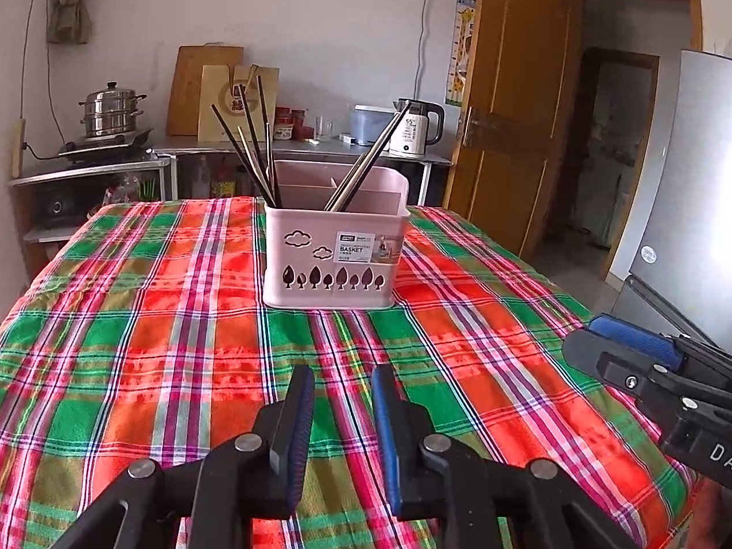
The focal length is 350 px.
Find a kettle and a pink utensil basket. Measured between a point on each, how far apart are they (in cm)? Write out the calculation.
Kettle: at (412, 139), depth ≈ 130.9 cm
Pink utensil basket: at (326, 258), depth ≈ 36.1 cm
Gap in the image plane ≈ 61.7 cm
Depth gap = 130.9 - 36.1 = 94.8 cm
Straight-line distance = sqrt(gap in the image plane^2 + depth gap^2) = sqrt(61.7^2 + 94.8^2) = 113.1 cm
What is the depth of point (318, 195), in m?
0.371
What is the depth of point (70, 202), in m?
1.106
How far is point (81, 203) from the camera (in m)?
1.128
